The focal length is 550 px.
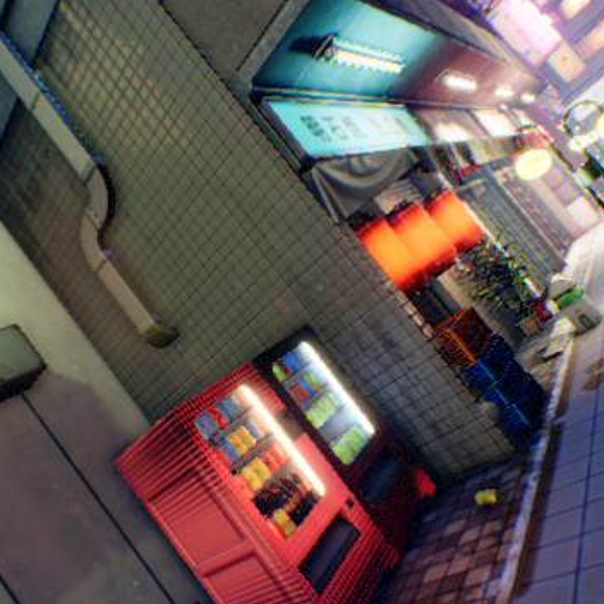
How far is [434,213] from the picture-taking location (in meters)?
8.56

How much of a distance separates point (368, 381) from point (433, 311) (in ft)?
16.9

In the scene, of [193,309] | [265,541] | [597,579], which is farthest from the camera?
[193,309]

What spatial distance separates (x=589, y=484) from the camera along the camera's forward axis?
385 cm

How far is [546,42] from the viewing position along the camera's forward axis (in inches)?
988

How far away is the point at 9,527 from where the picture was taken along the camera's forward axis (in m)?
3.31

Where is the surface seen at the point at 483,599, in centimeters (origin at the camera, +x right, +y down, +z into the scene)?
(109, 182, 333)

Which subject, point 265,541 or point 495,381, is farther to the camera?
point 495,381

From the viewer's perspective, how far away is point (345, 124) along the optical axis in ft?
22.7

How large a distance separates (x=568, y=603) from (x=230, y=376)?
264cm

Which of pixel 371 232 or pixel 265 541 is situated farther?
pixel 371 232

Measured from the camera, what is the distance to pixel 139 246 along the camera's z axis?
6.53 metres

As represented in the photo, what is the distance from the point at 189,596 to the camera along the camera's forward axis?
393 cm

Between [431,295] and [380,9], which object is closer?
[380,9]

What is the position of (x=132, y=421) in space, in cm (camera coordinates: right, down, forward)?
(-150, 105, 457)

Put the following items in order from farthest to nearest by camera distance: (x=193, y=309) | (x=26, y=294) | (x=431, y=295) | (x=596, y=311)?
(x=431, y=295) > (x=596, y=311) > (x=193, y=309) > (x=26, y=294)

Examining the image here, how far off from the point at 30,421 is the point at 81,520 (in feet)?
2.85

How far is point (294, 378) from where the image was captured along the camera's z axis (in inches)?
223

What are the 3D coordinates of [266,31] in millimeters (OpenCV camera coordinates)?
(-376, -2381, 5356)

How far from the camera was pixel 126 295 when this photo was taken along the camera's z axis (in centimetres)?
649

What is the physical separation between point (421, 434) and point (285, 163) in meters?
2.94

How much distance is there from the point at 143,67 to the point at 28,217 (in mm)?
2768

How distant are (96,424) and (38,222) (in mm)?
4048
